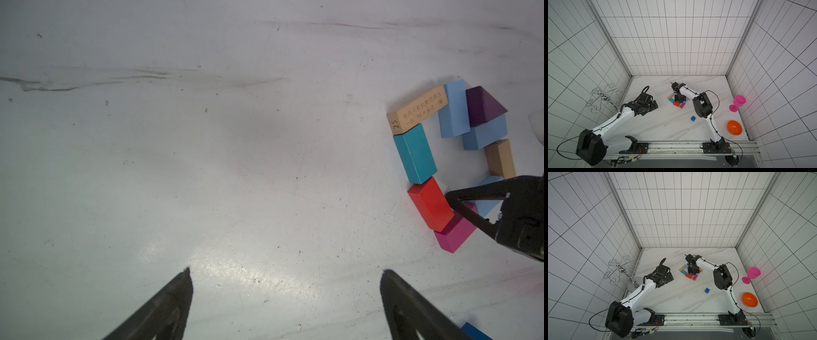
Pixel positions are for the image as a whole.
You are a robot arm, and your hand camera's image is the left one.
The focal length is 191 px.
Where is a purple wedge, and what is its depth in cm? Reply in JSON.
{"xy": [482, 104], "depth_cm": 22.0}
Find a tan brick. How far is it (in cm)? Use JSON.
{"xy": [418, 110], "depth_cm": 21.3}
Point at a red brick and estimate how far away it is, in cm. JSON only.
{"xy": [431, 203], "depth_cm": 22.3}
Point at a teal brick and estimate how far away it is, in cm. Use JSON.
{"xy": [415, 153], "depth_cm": 21.5}
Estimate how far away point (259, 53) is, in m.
0.17
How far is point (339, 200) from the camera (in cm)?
20.8
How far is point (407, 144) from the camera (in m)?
0.21
